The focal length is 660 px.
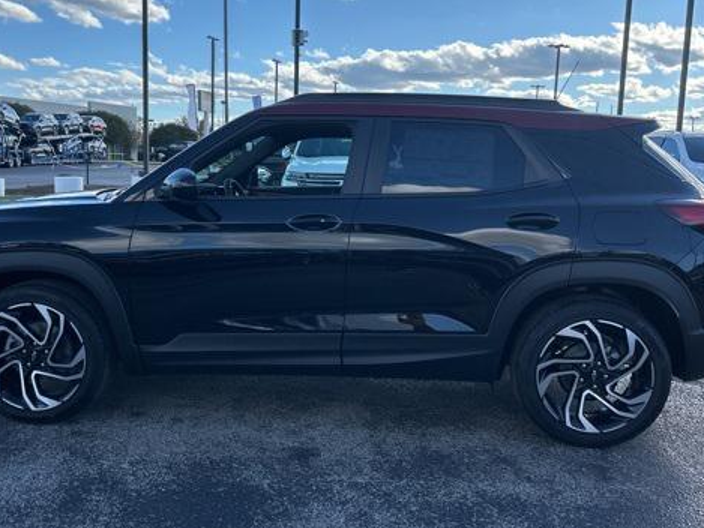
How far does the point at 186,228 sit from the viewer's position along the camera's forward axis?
11.2ft

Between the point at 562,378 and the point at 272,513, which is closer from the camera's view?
the point at 272,513

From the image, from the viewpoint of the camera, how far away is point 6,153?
34.2 m

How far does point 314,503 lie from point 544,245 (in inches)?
64.9

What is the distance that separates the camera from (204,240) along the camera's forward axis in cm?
341

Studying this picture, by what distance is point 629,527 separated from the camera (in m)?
2.85

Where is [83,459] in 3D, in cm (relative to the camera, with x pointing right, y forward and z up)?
(-132, 330, -96)

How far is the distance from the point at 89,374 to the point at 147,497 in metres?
0.86

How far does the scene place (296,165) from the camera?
15.4 feet

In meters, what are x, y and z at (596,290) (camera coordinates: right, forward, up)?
(1.28, 3.50, -0.14)

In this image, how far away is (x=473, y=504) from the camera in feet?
9.80

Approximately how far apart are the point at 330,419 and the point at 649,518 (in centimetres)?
169

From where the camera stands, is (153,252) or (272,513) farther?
(153,252)

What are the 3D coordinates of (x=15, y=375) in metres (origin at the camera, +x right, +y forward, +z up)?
(-1.82, 3.60, -0.60)

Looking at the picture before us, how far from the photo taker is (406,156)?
3459 millimetres

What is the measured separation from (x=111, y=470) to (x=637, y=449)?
2.67 meters

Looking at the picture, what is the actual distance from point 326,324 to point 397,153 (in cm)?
96

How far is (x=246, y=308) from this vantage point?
345 centimetres

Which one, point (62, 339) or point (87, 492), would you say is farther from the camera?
point (62, 339)

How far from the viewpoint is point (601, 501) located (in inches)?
119

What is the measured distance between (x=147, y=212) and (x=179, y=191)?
24cm
